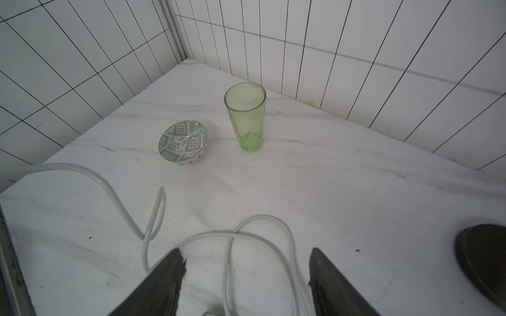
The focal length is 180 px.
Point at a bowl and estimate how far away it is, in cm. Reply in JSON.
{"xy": [181, 144], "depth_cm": 47.0}
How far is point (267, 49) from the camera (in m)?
0.492
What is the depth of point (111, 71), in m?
0.580
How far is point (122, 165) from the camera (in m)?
0.481
